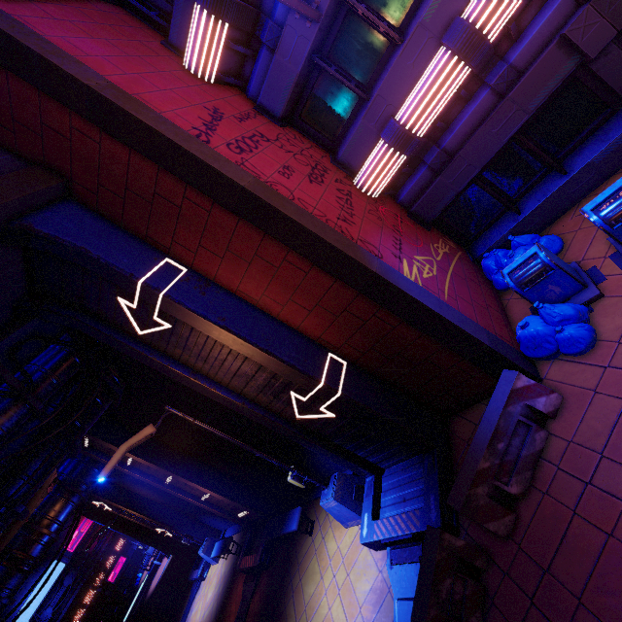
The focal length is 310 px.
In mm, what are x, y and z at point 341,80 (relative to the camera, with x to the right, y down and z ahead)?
(693, -5227, 7043)

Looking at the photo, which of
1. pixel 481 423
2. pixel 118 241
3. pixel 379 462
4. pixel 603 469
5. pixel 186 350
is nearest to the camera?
pixel 603 469

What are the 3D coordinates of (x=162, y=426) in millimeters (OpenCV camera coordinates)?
(-5257, 4085, 11031)

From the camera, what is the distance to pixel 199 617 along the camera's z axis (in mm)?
14516

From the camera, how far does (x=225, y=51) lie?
6.96 meters

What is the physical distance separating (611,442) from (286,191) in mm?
6325

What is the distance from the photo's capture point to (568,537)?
4.23 meters

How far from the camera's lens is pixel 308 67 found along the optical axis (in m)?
7.15

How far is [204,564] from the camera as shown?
1702 centimetres

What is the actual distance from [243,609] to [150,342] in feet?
35.3

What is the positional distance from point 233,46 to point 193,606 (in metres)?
23.4

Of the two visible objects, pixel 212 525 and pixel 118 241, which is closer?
pixel 118 241

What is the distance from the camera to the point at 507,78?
6.42 m

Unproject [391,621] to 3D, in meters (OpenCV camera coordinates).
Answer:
(1.52, 5.87, 5.88)

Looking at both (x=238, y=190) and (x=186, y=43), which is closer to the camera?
(x=238, y=190)

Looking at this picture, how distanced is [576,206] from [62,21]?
11.1 metres

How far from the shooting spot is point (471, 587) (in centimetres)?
470

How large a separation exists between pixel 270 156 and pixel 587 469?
746 centimetres

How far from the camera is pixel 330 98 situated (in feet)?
25.6

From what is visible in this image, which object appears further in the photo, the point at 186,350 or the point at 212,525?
the point at 212,525

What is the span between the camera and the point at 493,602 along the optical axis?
4605 millimetres

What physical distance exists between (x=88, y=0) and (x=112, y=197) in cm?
481

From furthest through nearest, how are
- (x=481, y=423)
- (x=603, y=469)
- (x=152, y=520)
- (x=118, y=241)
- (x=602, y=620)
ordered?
1. (x=152, y=520)
2. (x=118, y=241)
3. (x=481, y=423)
4. (x=603, y=469)
5. (x=602, y=620)
